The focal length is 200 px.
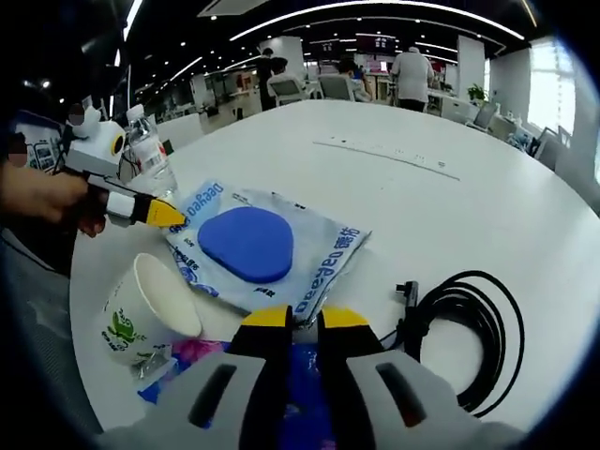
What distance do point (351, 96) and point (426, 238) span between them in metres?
2.123

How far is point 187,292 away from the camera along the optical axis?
15.3 cm

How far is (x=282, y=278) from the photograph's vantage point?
0.503 feet

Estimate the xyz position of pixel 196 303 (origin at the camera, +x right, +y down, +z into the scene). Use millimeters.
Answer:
(-95, 72, 145)

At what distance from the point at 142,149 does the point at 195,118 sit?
186.9 cm

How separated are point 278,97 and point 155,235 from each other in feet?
10.147

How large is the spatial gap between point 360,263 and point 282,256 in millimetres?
67

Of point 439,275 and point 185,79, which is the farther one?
point 185,79

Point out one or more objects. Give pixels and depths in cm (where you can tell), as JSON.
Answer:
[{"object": "flat white strip", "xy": [384, 155], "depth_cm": 32.1}, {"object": "coiled black cable", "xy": [469, 333]}, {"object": "paper cup", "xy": [150, 313], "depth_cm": 8.7}, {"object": "white table", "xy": [395, 197], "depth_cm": 22.7}]

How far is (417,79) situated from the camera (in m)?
1.623

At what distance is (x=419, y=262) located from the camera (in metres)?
0.154

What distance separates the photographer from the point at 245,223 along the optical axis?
0.198 m

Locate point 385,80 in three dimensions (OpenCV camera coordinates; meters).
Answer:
(1.209, -2.086, 2.208)

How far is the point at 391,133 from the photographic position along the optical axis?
41.7cm

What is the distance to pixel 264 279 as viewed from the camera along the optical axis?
152 mm

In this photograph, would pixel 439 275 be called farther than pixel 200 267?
No

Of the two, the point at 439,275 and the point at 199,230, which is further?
the point at 199,230

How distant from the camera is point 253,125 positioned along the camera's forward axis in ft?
1.952
